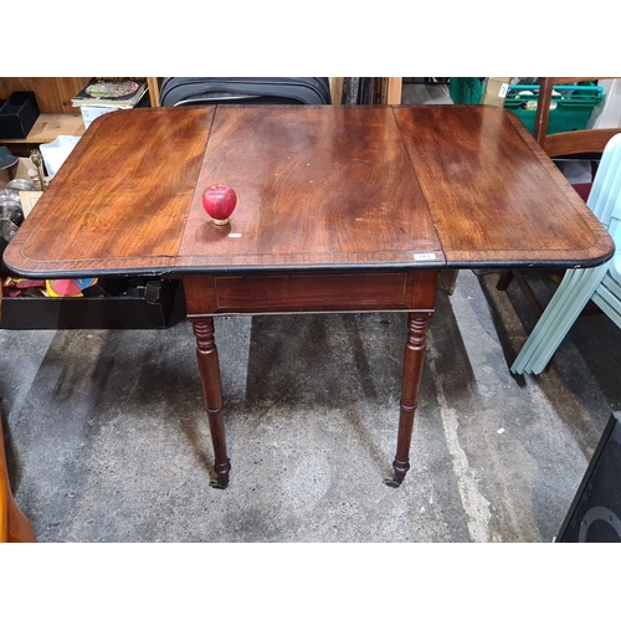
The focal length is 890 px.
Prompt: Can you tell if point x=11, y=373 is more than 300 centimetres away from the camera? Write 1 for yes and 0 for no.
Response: 0

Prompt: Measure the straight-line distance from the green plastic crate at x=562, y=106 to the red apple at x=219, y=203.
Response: 164 centimetres

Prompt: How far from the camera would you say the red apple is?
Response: 171 centimetres

